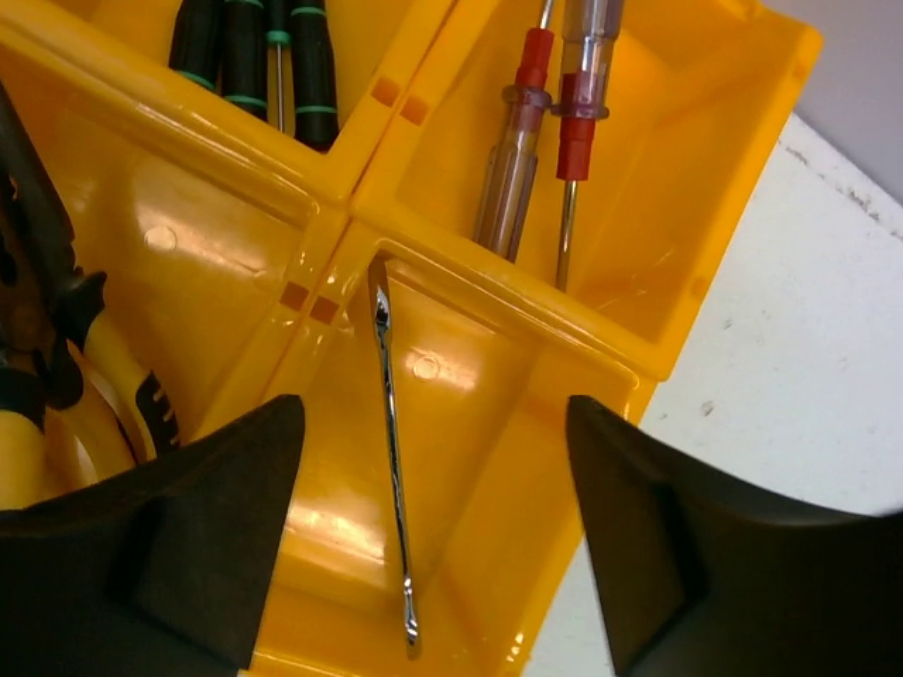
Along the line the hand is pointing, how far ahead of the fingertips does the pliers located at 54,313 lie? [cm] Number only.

3.1

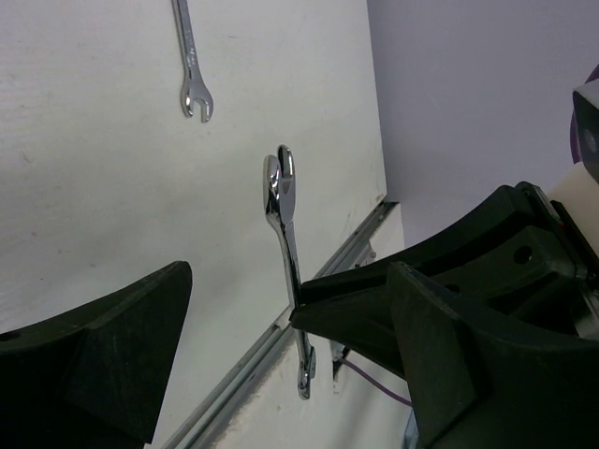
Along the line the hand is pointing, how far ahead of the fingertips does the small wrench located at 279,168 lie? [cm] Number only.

2.4

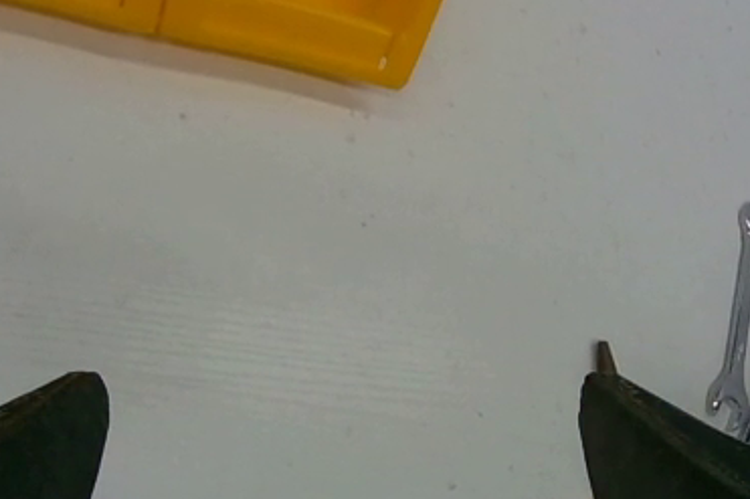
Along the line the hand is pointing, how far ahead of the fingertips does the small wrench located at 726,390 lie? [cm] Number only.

17.4

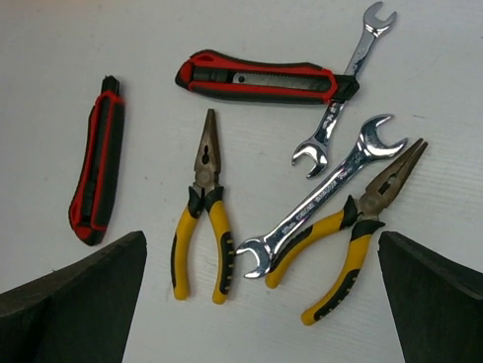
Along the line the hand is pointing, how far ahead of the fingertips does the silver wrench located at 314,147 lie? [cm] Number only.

14.4

